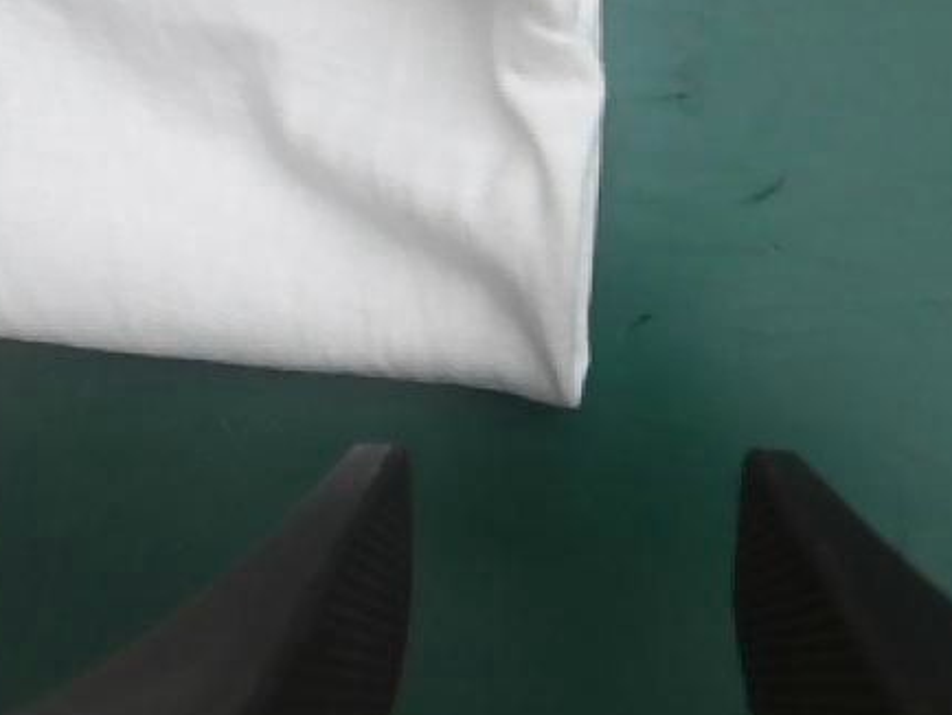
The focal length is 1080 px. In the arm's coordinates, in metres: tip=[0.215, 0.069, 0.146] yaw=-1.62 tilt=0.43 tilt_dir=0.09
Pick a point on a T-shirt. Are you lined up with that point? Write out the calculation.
T-shirt: at (553, 354)
Where the gripper would land: (589, 447)
Error right in the image ≈ -0.006 m
Error up in the image ≈ 0.017 m
Image right, in the arm's axes = (cos(yaw), sin(yaw)) = (cos(-1.62), sin(-1.62)) = (-0.049, -0.999)
Image up, in the arm's axes = (-sin(yaw), cos(yaw)) = (0.999, -0.049)
Move = error right × image right + error up × image up = -0.006 × (-0.049, -0.999) + 0.017 × (0.999, -0.049) = (0.017, 0.005) m
Goal = tip + move = (0.215, 0.069) + (0.017, 0.005) = (0.232, 0.074) m
Length of the move = √(0.017² + 0.005²) = 0.018 m
Lined up (within 0.02 m)? 0.018 < 0.02, so yes
